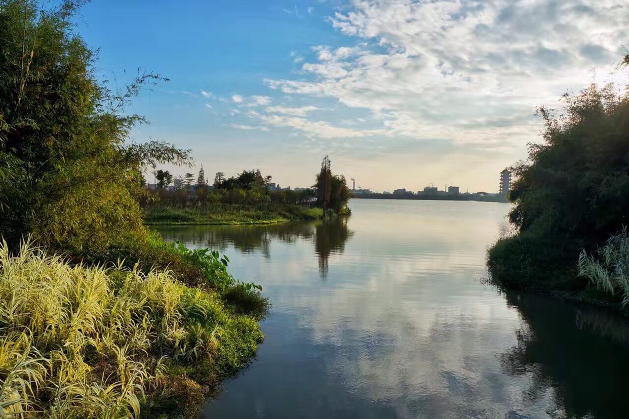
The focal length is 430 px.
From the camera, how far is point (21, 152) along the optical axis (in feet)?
24.6

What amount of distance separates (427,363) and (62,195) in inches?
259

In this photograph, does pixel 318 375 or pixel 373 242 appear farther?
pixel 373 242

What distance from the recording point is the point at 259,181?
174ft

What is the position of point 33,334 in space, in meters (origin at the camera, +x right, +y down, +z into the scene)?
(-3.19, 1.41, 4.88)

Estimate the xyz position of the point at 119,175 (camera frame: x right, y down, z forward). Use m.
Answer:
(-3.92, -0.69, 8.66)

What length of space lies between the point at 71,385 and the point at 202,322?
2788 millimetres

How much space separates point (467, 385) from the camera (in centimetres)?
616

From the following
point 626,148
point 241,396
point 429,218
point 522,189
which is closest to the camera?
point 241,396

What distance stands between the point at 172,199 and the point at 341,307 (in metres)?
31.1

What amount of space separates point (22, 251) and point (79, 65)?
3923mm

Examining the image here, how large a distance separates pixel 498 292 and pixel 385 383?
7834 millimetres

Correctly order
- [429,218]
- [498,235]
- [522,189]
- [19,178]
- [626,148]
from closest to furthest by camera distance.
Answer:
[19,178], [626,148], [522,189], [498,235], [429,218]

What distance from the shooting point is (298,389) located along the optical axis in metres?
5.95

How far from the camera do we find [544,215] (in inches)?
561

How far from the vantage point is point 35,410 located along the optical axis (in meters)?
4.06

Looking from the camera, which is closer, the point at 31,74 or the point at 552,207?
the point at 31,74

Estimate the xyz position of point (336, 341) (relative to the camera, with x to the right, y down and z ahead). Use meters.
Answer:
(0.39, 2.42, 7.89)

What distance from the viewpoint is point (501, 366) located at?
692 centimetres

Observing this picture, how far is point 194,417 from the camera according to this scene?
5.05 metres

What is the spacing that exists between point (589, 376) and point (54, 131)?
32.1ft

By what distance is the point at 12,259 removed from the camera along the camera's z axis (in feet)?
18.5

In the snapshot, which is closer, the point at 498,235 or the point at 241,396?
the point at 241,396
